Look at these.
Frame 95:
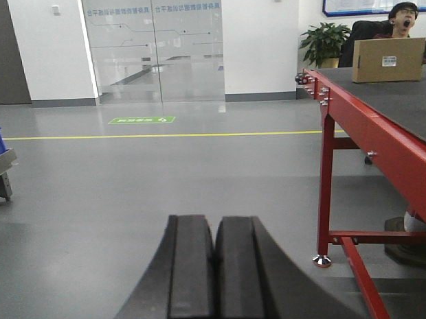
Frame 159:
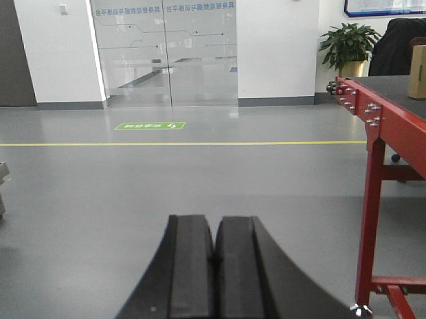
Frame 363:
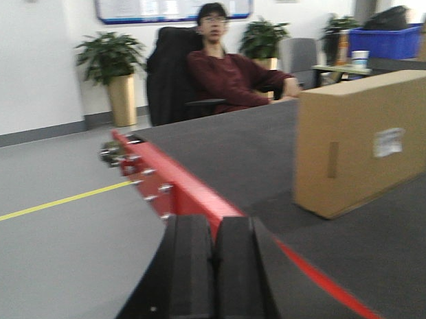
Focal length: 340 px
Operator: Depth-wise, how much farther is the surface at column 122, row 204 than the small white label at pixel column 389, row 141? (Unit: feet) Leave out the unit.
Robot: 5.3
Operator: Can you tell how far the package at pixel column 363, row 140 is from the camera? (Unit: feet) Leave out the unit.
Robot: 1.5
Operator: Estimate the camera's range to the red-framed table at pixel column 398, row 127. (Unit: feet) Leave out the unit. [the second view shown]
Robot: 2.8
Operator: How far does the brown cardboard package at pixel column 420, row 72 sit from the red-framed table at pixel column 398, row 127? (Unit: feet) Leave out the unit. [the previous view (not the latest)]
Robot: 1.0
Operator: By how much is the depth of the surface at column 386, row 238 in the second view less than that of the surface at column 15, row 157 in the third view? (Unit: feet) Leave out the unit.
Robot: 4.4
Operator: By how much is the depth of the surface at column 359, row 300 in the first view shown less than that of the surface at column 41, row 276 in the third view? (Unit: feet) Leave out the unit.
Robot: 0.8
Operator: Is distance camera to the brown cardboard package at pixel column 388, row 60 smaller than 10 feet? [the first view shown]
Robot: yes
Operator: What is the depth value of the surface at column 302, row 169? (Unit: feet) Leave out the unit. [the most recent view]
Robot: 1.6
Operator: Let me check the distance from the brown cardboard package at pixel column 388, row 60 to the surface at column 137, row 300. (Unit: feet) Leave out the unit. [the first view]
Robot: 4.7
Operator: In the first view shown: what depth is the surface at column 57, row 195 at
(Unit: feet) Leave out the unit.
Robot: 7.4
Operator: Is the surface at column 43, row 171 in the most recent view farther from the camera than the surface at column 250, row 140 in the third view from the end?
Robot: no
